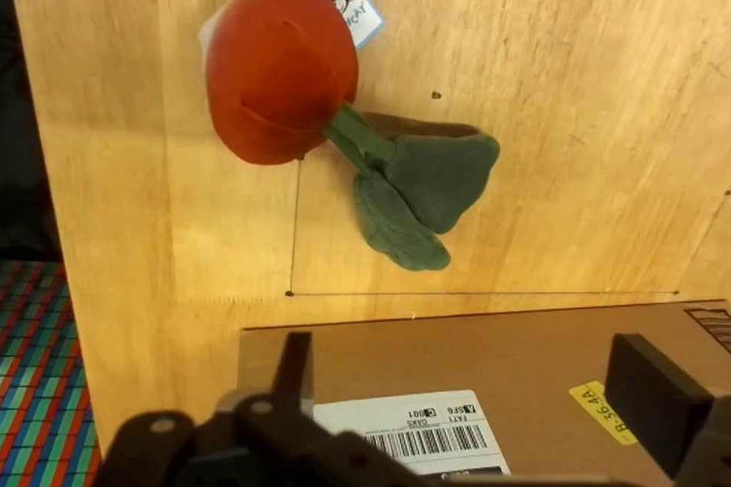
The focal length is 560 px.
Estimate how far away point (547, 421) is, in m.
0.336
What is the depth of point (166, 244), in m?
0.359
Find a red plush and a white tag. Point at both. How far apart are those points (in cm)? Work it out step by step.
Red plush: pixel (283, 65), depth ≈ 23.9 cm
White tag: pixel (428, 427), depth ≈ 32.9 cm
Difference in the image plane ≈ 19.4 cm
Depth difference = 32.9 − 23.9 = 9.0 cm
Distance = √(difference in the image plane² + depth difference²) = √(19.4² + 9.0²) = 21.4 cm
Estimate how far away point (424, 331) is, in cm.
40.9
